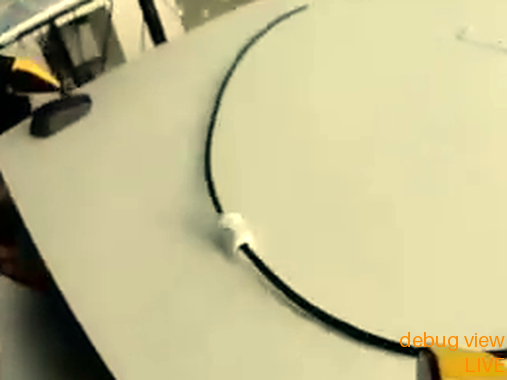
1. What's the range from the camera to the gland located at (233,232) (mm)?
305 mm
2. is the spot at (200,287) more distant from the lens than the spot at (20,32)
no
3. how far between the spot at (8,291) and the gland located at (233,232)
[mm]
206 mm
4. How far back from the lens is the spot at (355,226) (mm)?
306 mm
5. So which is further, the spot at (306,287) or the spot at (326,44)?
the spot at (326,44)
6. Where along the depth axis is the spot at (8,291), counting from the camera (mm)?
311 mm
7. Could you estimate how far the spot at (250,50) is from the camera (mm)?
599 mm
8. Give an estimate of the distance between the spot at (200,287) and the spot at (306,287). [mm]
75 mm
